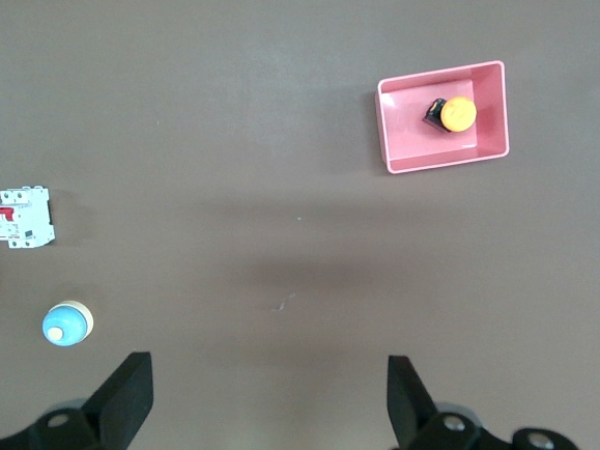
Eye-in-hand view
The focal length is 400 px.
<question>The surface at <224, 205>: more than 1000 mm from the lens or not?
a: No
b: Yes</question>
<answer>a: No</answer>
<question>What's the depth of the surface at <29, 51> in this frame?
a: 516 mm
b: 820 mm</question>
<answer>a: 516 mm</answer>
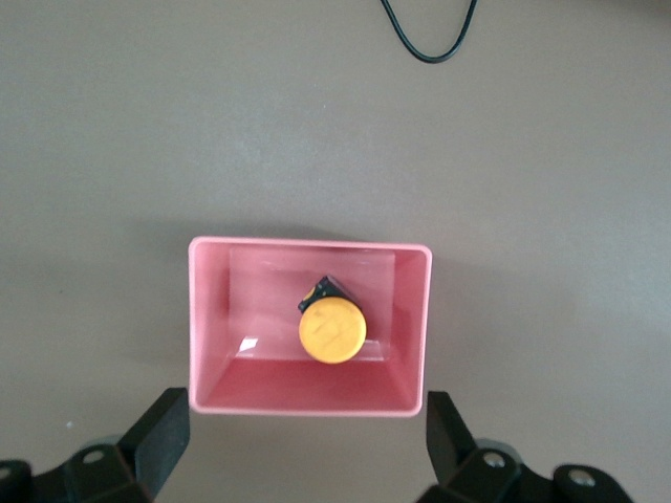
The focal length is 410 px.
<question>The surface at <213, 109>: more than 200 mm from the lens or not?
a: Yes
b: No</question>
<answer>a: Yes</answer>
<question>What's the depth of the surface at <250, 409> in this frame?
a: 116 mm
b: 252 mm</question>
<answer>b: 252 mm</answer>
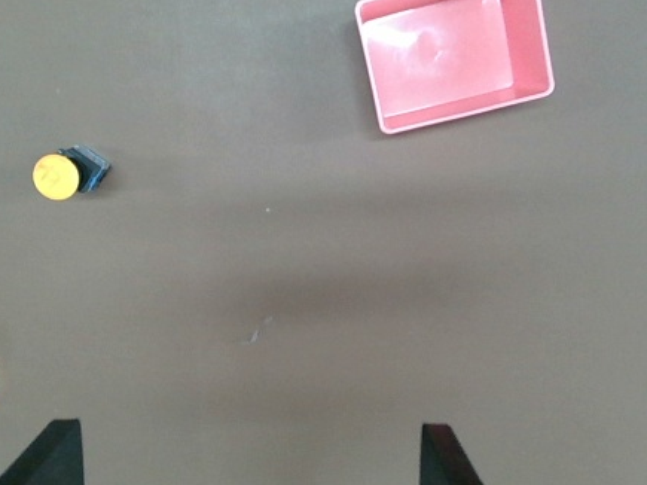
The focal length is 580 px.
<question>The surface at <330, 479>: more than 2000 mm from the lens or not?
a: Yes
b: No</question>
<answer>b: No</answer>
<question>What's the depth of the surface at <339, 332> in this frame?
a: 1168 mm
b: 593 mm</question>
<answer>b: 593 mm</answer>
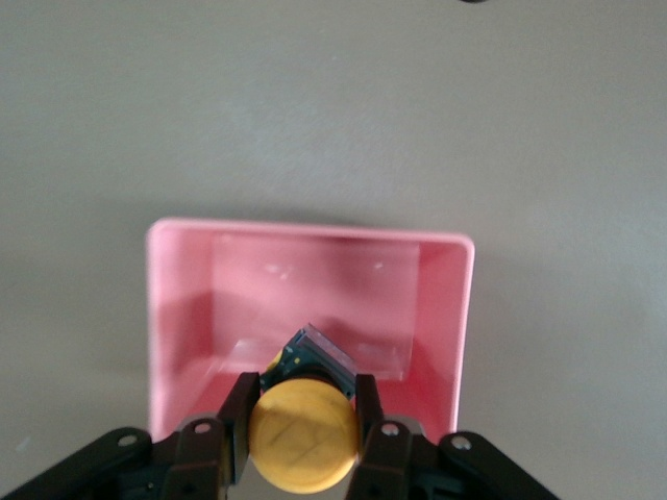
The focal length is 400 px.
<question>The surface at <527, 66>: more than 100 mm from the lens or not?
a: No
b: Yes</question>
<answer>b: Yes</answer>
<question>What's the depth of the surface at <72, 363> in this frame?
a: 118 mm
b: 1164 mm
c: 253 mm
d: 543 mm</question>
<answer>c: 253 mm</answer>
